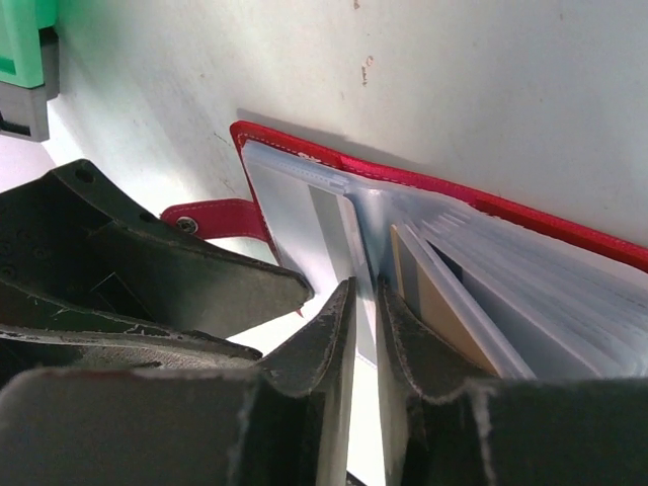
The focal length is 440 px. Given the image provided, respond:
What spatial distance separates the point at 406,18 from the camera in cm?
8.8

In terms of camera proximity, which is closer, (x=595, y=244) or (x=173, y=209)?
(x=595, y=244)

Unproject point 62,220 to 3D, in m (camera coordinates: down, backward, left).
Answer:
(-0.010, -0.198, 0.111)

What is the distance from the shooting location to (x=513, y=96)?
79 millimetres

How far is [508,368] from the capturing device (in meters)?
0.08

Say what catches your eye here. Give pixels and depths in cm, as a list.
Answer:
- tan credit card (440, 310): 9.9 cm

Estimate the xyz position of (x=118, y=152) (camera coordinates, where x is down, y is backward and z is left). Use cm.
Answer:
(-6.5, -32.8, 14.6)

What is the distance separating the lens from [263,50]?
131 mm

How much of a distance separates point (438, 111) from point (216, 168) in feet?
0.45

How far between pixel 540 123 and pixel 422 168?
0.03 meters

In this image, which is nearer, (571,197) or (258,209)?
(571,197)

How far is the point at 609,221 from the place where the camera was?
0.08 metres

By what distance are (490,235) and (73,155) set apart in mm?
491

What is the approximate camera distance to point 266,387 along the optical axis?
3.3 centimetres

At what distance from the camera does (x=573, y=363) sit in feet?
0.25

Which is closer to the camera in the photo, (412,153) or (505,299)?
(505,299)

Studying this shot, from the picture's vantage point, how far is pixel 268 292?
0.612ft

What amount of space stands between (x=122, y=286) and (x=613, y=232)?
0.20 metres
